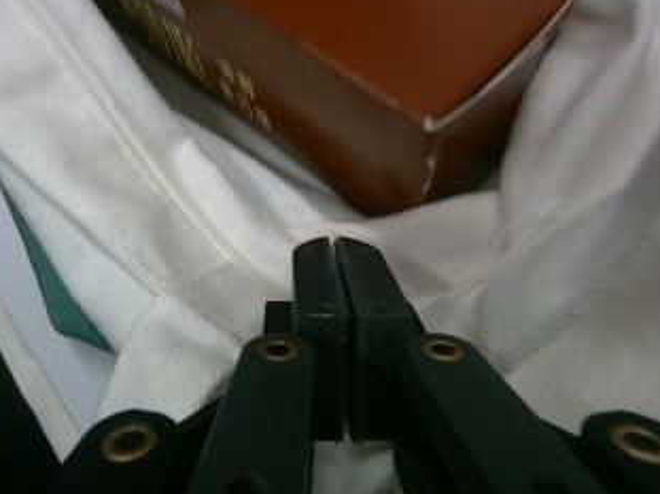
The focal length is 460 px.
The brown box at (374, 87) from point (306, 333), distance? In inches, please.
The real-world distance between the brown box at (374, 87) and point (306, 333) is approximately 2.5 in.
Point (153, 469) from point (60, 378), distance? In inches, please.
The real-world distance between point (153, 469) and point (60, 378) is approximately 4.8 in.
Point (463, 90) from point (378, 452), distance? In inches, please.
The real-world distance between point (463, 90) and point (378, 452) is approximately 3.2 in.
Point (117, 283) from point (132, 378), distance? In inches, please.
The real-world distance between point (117, 283) and point (132, 378) is approximately 1.2 in.
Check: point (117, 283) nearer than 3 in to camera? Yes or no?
No.
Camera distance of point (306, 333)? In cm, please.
From the viewpoint of this photo, point (306, 333) is 7.8 cm away.
